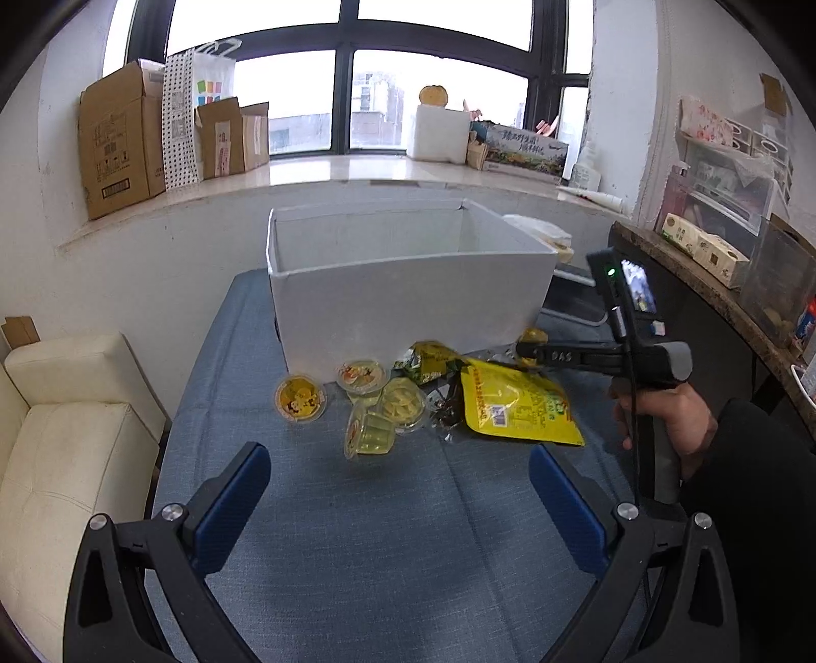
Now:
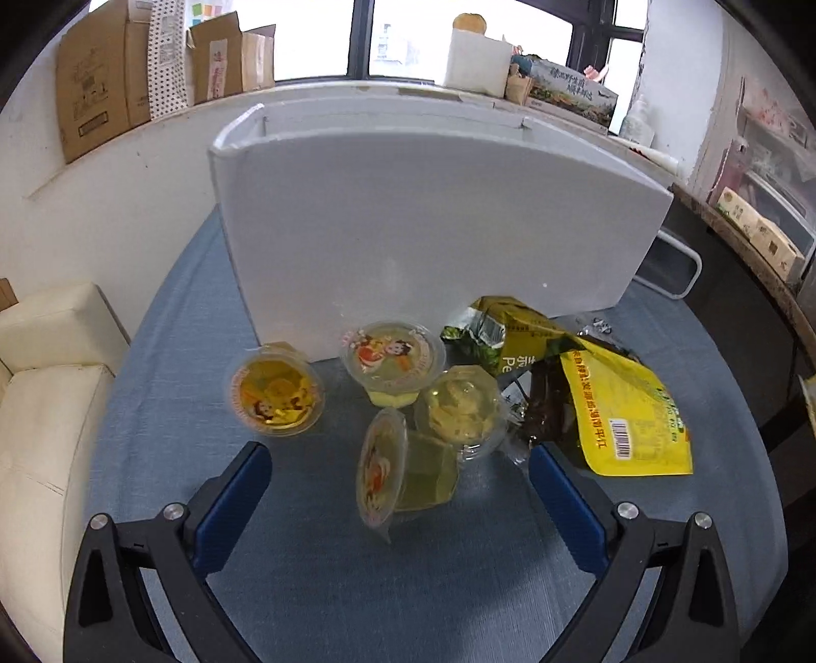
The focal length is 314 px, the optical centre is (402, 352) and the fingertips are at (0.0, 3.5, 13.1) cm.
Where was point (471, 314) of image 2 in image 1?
[410, 353]
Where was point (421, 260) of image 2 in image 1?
[375, 325]
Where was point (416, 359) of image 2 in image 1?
[374, 377]
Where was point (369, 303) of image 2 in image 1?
[349, 349]
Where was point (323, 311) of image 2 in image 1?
[323, 356]
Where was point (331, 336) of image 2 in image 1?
[330, 370]
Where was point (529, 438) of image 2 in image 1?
[440, 418]
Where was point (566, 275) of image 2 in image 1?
[479, 322]
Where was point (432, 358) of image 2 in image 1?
[382, 376]
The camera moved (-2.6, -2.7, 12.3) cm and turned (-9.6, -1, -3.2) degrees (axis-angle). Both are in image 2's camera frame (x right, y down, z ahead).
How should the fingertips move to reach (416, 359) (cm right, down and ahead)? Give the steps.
Same point in image 1: (374, 377)
Lens distortion: too large to triangulate
Depth ≈ 13.8 cm
Right of the camera = (x - centre x) · depth / focal length = (416 - 402) · 13.8 / 314 = 0.6 cm
Down from the camera = (y - centre y) · depth / focal length = (359 - 352) · 13.8 / 314 = 0.3 cm
Offset = (right, down, depth) - fingertips = (0.6, 0.3, 13.8) - (0.0, 3.5, 13.1) = (0.6, -3.2, 0.7) cm
Is that point where the fingertips would close? no
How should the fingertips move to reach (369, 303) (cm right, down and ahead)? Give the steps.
Same point in image 1: (349, 349)
Lens distortion: too large to triangulate
Depth ≈ 14.8 cm
Right of the camera = (x - centre x) · depth / focal length = (369 - 402) · 14.8 / 314 = -1.6 cm
Down from the camera = (y - centre y) · depth / focal length = (303 - 352) · 14.8 / 314 = -2.3 cm
Offset = (right, down, depth) - fingertips = (-1.6, -2.3, 14.8) - (0.0, 3.5, 13.1) = (-1.6, -5.8, 1.7) cm
Is that point where the fingertips would close? no
